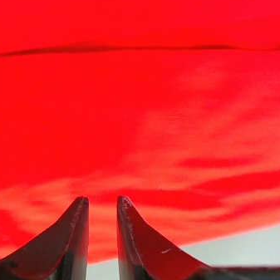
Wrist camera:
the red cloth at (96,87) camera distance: 14.2 cm
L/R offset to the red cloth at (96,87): 0.3 cm left
